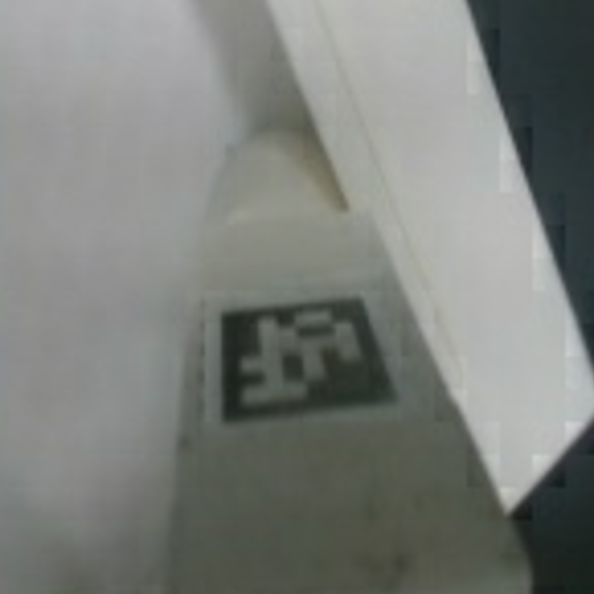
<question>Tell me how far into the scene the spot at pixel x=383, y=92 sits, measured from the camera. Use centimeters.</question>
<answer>11.4 centimeters.</answer>
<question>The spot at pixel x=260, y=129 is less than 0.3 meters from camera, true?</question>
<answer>Yes</answer>
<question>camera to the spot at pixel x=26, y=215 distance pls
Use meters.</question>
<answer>0.142 meters from the camera.</answer>
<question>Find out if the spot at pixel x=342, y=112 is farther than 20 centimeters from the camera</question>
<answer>No</answer>
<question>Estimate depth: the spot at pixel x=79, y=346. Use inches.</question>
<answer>Depth: 5.8 inches.</answer>
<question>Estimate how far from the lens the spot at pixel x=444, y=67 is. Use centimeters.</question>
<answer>Looks like 11.3 centimeters.</answer>
